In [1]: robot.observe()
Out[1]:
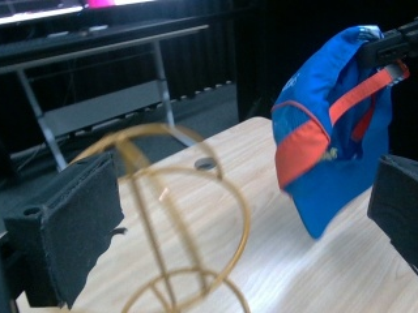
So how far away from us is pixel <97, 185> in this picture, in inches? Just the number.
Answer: 3.4
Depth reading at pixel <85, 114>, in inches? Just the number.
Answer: 69.4
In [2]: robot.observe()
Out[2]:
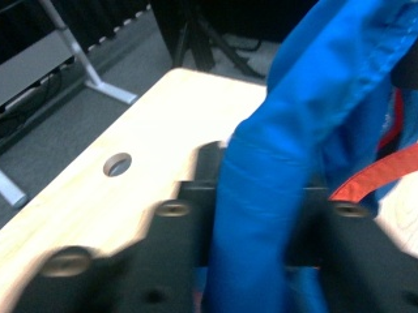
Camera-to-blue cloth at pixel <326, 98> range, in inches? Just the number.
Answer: 3.0
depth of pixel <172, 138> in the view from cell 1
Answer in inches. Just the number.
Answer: 79.6
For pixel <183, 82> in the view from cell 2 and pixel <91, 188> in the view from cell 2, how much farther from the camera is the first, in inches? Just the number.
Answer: 4.8
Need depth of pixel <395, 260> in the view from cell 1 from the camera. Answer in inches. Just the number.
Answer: 14.6
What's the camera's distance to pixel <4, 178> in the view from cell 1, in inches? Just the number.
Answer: 63.4
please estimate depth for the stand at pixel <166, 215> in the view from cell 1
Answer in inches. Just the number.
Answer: 19.5
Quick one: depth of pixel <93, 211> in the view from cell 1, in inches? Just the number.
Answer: 3.3
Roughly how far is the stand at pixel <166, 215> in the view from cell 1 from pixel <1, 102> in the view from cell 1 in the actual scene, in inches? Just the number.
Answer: 63.2
